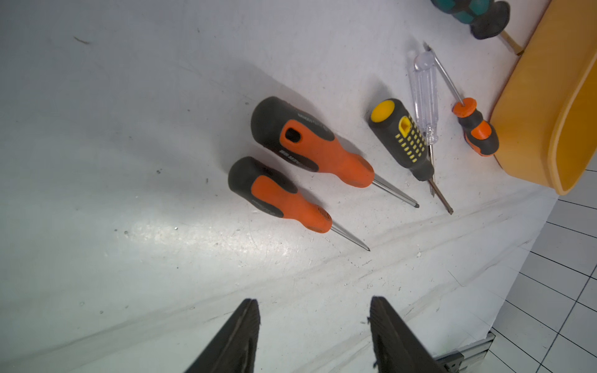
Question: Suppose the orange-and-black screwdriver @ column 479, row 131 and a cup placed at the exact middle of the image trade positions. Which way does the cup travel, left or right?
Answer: right

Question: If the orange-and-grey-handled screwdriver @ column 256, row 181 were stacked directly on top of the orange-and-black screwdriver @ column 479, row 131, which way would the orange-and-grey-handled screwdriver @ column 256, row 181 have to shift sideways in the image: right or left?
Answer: right

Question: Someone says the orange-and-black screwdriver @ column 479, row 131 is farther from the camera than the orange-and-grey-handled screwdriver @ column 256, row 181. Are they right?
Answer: yes

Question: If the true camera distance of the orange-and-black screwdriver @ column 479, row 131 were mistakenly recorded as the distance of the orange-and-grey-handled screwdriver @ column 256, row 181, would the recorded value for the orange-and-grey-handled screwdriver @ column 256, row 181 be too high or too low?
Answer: too high

